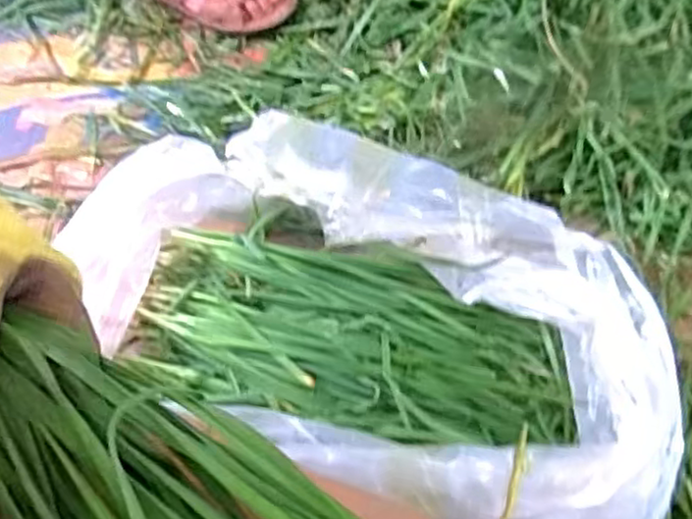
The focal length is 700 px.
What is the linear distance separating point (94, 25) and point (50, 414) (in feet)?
2.907

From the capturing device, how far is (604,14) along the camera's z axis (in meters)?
0.827

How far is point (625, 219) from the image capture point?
84.2 centimetres

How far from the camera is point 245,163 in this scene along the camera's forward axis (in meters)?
0.706

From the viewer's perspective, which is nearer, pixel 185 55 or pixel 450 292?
pixel 450 292

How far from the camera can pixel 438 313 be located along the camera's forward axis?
728 mm

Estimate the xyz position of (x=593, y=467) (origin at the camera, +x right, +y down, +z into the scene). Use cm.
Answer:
(19.4, 16.3, 55.1)

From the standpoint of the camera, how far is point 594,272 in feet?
2.285

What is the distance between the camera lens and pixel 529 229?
0.693m

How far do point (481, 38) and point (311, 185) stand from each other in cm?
27.9

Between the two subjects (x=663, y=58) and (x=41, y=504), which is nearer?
(x=41, y=504)

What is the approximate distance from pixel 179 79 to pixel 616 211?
1.938 feet

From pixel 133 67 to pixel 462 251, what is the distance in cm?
54.1

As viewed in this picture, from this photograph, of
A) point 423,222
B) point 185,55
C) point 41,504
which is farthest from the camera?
point 185,55

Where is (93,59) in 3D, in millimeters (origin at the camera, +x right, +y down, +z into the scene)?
(-355, -281, 988)

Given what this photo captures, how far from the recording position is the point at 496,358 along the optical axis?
0.707 m

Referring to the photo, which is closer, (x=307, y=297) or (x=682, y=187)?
(x=307, y=297)

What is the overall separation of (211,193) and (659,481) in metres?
0.496

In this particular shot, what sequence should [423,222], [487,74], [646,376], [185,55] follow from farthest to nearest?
[185,55] > [487,74] > [423,222] > [646,376]

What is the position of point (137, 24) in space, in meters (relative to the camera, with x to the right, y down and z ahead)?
(-0.299, -0.337, 1.012)

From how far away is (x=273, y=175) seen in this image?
71.1 centimetres

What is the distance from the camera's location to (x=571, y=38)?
82.3 centimetres

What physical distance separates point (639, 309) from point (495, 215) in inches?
6.42
